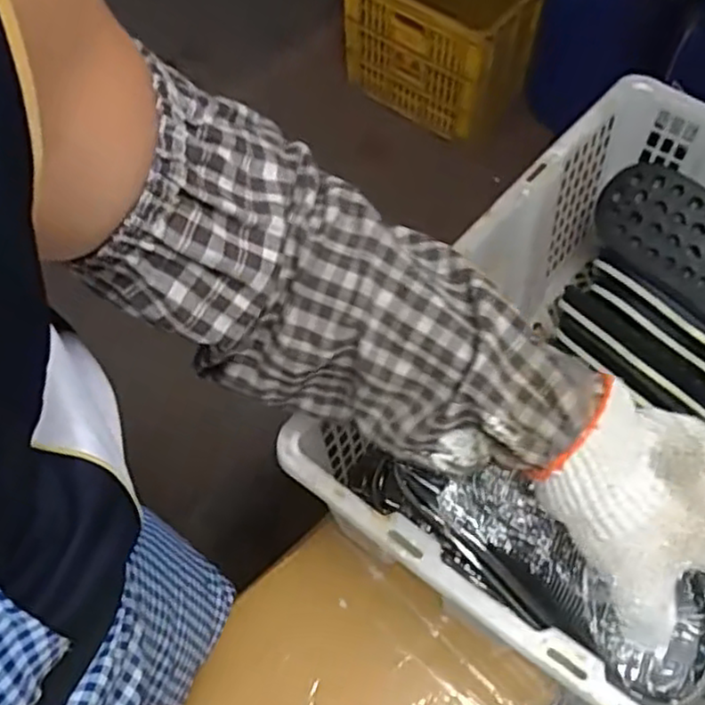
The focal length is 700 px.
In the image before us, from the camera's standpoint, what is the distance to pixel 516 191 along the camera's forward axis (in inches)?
23.56

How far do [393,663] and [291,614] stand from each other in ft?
0.31

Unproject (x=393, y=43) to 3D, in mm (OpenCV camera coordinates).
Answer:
(112, -776, 2014)

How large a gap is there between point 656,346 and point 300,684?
1.408 feet

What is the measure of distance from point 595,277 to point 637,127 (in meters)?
0.14

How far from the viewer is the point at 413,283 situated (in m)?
0.35

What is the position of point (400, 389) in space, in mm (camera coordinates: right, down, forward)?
(25, 21, 364)

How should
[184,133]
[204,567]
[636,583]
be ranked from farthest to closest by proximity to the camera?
[204,567] → [636,583] → [184,133]

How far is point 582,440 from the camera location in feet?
1.06

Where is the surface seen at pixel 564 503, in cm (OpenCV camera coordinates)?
(10.2, 7.3, 32.8)

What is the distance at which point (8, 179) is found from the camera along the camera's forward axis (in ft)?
0.61

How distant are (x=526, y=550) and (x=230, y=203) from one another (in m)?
0.28

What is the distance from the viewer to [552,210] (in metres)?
0.67

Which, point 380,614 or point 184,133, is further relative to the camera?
point 380,614

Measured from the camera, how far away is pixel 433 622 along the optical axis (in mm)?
556

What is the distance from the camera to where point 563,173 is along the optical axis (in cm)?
64.4

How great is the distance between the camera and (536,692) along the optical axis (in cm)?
52.7

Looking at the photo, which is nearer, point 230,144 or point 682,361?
point 230,144

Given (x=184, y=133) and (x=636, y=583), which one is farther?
(x=636, y=583)

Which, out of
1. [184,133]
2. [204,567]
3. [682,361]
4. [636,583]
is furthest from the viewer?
[682,361]

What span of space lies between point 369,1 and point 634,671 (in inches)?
75.19

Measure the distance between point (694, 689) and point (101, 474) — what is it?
0.37 metres

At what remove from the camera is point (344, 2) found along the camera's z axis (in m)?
2.12
